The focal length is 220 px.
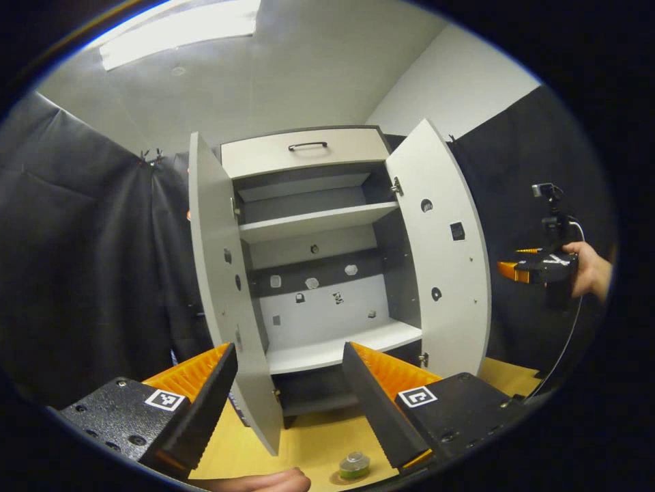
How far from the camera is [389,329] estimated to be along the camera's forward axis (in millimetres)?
748

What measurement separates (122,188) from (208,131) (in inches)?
73.07

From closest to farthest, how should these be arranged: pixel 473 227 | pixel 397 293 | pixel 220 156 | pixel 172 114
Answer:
pixel 473 227
pixel 220 156
pixel 397 293
pixel 172 114

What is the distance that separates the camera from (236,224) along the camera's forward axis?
0.540 m

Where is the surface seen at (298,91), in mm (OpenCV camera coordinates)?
(-183, -1656, 1568)

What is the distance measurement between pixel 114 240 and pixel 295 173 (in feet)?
2.304

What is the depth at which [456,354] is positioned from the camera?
0.431 meters

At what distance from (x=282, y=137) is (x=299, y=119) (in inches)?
73.67

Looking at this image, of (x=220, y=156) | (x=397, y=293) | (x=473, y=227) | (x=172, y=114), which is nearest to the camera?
(x=473, y=227)

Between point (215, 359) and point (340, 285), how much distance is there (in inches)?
30.88

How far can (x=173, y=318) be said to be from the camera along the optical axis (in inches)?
28.05

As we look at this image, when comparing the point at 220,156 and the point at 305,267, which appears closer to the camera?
the point at 220,156

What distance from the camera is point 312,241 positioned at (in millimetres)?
880

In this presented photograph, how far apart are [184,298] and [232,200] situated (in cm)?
59.2

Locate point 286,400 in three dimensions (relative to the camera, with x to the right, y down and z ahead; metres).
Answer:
(-0.113, 0.632, 0.593)

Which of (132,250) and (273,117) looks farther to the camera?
(273,117)

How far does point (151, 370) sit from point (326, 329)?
73.7 cm

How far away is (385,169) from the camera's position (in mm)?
691

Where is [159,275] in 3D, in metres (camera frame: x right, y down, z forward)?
(-0.717, 0.148, 0.732)

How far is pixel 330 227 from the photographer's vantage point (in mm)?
823

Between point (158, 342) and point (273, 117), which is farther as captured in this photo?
point (273, 117)

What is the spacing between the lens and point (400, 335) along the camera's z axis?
664 millimetres

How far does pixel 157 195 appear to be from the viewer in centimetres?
79.3
